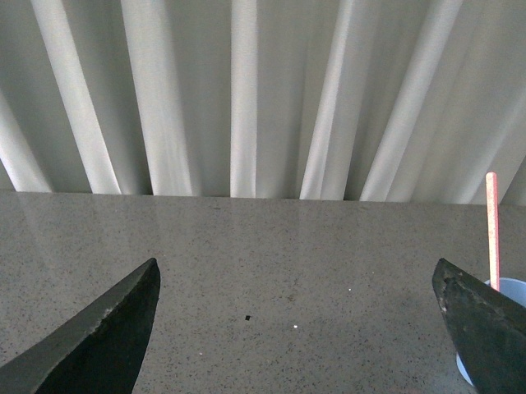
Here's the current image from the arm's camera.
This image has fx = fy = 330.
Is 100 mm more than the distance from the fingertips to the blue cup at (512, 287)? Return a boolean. False
